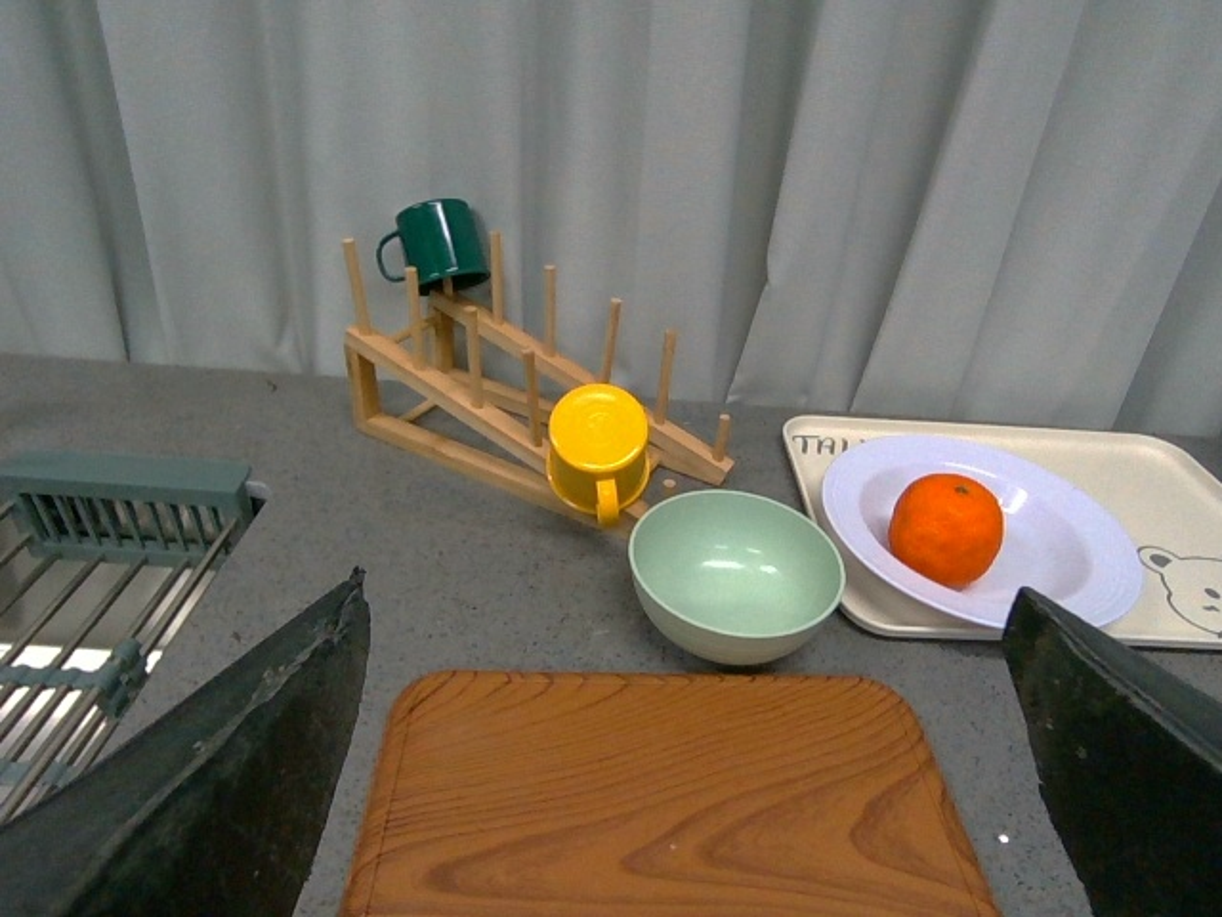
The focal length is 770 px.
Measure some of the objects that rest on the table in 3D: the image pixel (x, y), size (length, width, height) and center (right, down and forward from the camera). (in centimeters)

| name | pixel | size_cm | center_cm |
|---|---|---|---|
| light green bowl | [732, 577] | [13.5, 13.4, 5.7] | [8.0, 8.6, 49.9] |

